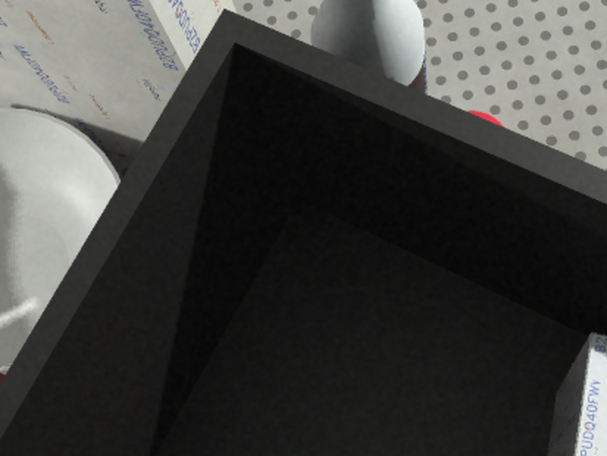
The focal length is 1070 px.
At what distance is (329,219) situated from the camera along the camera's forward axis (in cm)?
68.5

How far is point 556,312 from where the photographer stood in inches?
24.75

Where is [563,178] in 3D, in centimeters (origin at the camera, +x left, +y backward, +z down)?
(-10.7, -44.8, -2.0)

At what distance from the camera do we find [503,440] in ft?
2.066

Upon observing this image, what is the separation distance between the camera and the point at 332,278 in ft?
2.208

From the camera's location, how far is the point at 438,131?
18.18 inches

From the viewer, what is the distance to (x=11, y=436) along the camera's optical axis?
453 millimetres

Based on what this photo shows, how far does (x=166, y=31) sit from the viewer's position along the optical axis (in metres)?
0.497

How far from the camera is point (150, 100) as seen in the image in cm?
59.6

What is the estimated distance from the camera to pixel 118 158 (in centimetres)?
72.1

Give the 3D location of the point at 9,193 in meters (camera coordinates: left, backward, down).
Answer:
(0.199, -0.717, -0.023)
